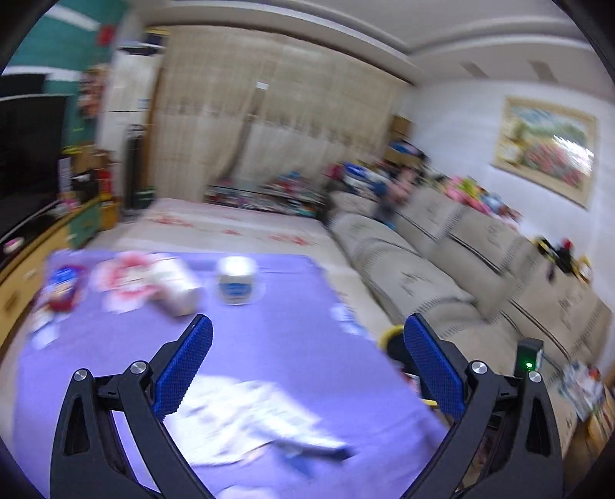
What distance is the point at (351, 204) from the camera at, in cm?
I'd estimate 215.4 centimeters.

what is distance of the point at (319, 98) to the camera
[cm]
Depth: 232.1 centimeters.

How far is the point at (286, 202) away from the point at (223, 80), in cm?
Straight line: 161.6 centimeters.

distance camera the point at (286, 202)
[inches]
The point at (286, 202) sits about 100.9 inches away.

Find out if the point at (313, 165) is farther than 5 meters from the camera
no

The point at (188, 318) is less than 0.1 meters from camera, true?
no

